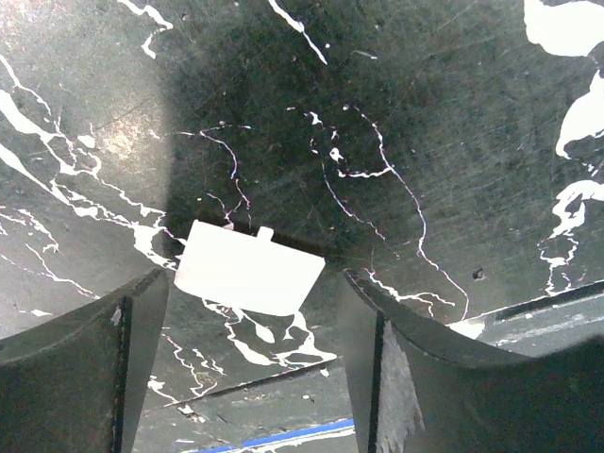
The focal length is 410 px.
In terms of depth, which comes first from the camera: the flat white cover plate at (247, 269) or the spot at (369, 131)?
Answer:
spot at (369, 131)
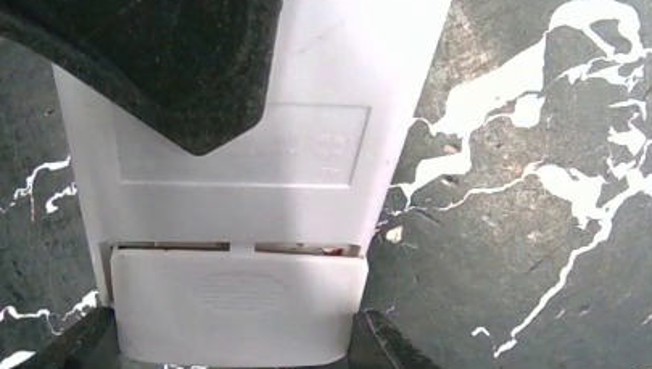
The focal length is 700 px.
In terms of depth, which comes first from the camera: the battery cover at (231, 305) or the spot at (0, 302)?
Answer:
battery cover at (231, 305)
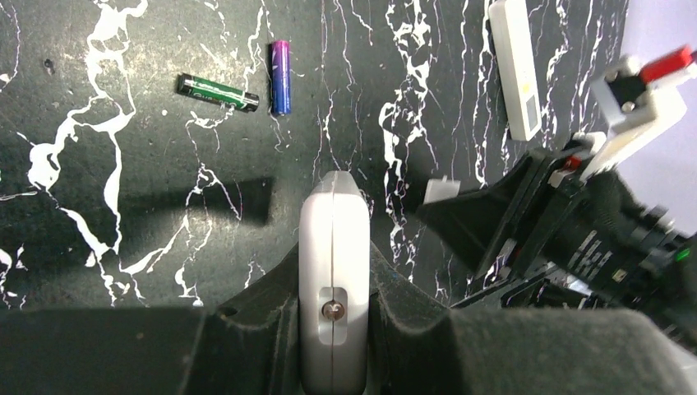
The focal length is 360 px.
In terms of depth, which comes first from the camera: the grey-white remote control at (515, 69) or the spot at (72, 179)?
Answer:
spot at (72, 179)
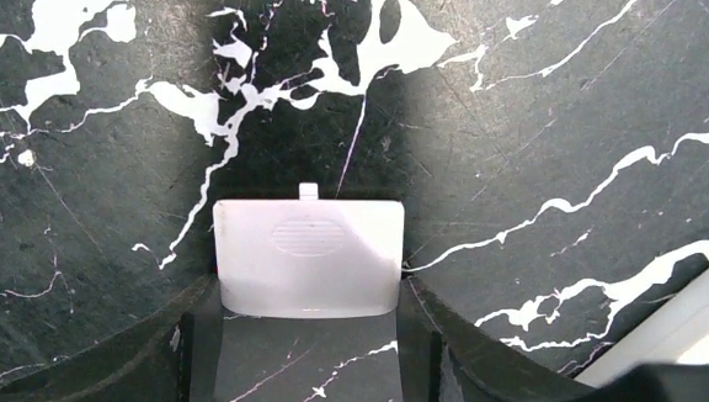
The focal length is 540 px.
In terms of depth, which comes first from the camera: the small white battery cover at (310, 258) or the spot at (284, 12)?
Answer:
spot at (284, 12)
